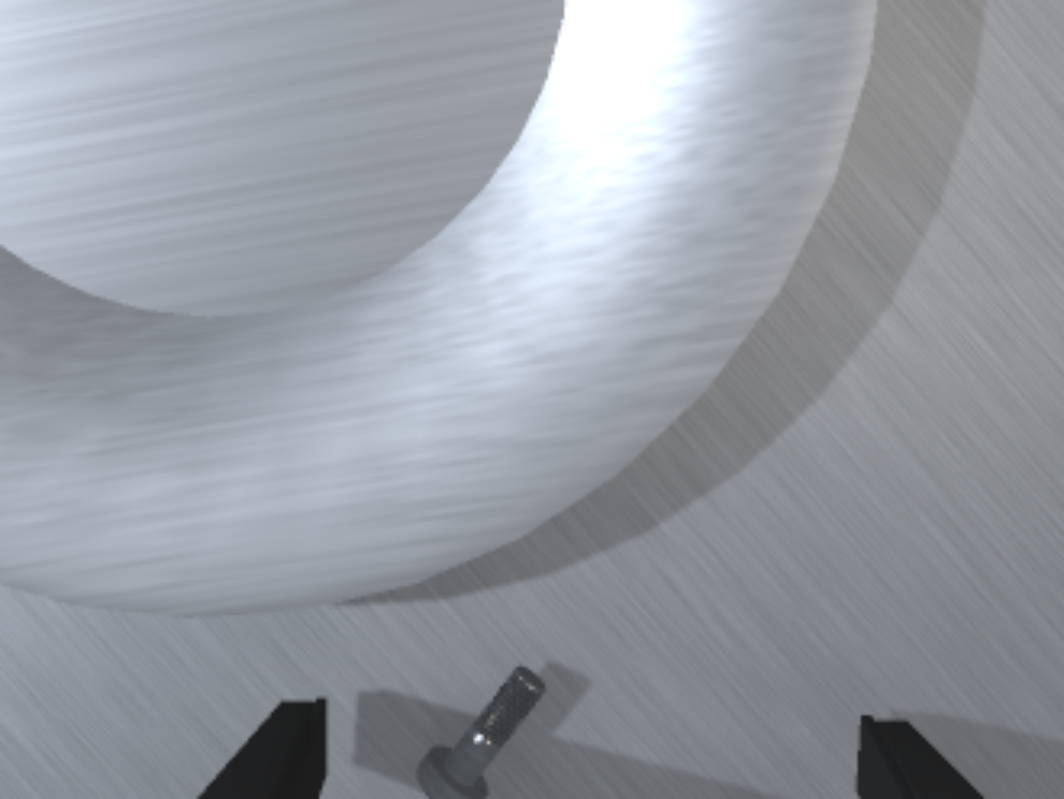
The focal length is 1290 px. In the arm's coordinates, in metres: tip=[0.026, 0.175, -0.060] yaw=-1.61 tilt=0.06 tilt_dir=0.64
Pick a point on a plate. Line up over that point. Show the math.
Plate: at (259, 88)
Going straight down, the gripper lands at: (591, 724)
Offset right in the picture ≈ -0.044 m
Offset up in the picture ≈ 0.082 m
Picture right, in the arm's axes = (cos(yaw), sin(yaw)) = (cos(-1.61), sin(-1.61)) = (-0.039, -0.999)
Picture up, in the arm's axes = (-sin(yaw), cos(yaw)) = (0.999, -0.039)
Move = offset right × picture right + offset up × picture up = -0.044 × (-0.039, -0.999) + 0.082 × (0.999, -0.039) = (0.084, 0.041) m
New position = tip + move = (0.026, 0.175) + (0.084, 0.041) = (0.110, 0.216) m
Distance to move = √(0.084² + 0.041²) = 0.093 m
Already lined up (within 0.02 m)? 0.093 ≥ 0.02, so no
